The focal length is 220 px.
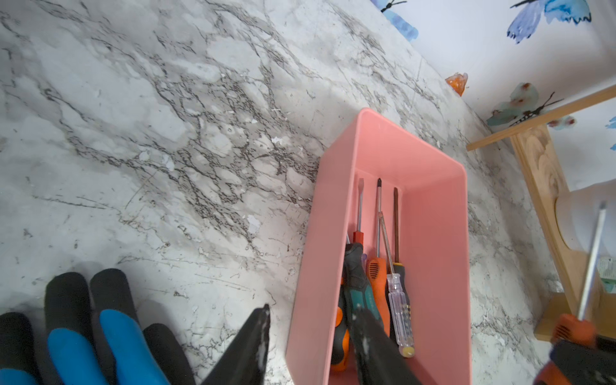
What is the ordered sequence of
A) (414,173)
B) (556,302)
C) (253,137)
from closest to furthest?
(253,137), (414,173), (556,302)

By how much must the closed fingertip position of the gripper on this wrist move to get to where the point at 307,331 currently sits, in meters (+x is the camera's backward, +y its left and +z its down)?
(-0.075, 0.003, 0.049)

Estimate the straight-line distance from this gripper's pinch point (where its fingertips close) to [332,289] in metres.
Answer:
0.056

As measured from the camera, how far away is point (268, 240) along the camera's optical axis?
0.706 ft

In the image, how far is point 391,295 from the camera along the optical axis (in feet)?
0.771

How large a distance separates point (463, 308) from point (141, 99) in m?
0.339

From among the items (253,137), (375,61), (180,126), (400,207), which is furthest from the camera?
(375,61)

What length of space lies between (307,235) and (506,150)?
1.791 feet

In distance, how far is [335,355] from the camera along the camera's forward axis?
19.8 centimetres

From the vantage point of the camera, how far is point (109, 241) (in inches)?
6.36

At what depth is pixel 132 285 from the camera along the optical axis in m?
0.163

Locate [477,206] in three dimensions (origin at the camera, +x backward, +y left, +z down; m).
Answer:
(-0.400, -0.310, 0.017)

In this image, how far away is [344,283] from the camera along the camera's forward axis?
21.2 centimetres

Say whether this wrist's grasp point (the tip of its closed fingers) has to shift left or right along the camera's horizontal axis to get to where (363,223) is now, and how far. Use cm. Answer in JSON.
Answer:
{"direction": "right", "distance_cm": 6.5}

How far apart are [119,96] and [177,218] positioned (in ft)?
0.346

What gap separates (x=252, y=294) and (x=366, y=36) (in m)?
0.375

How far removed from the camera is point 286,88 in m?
0.254

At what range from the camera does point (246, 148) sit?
0.724 ft

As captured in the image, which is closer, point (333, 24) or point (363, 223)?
point (363, 223)

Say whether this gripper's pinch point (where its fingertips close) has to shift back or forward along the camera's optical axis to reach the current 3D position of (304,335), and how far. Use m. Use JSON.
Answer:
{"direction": "forward", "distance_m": 0.080}

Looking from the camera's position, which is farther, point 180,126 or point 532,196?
point 532,196

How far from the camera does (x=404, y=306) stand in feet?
0.755

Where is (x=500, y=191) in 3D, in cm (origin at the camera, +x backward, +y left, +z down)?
(-45.2, -39.9, -1.0)

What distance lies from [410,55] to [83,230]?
485 millimetres

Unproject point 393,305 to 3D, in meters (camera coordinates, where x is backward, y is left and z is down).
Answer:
(-0.233, -0.089, 0.110)

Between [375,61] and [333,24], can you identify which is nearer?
[333,24]

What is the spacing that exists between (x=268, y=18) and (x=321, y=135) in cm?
14.4
